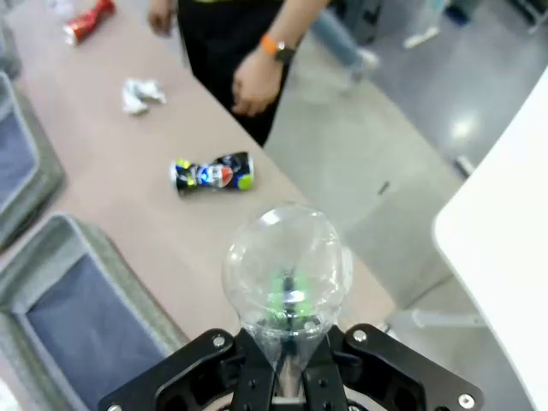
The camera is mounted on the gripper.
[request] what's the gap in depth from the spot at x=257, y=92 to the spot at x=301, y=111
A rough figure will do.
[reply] 4 feet.
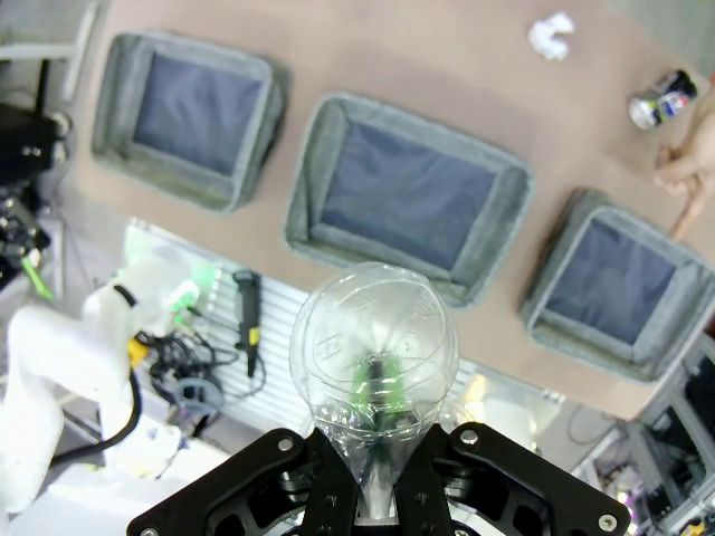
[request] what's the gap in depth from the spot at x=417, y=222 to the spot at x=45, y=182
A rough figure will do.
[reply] 4 feet.
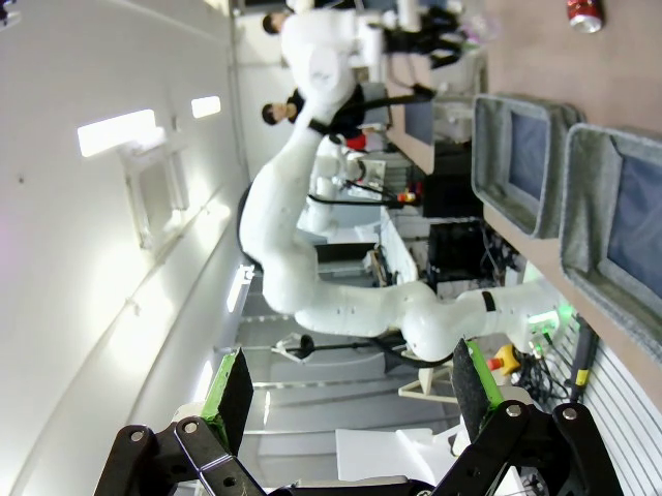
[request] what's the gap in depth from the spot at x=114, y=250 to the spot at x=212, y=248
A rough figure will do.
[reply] 7 feet.
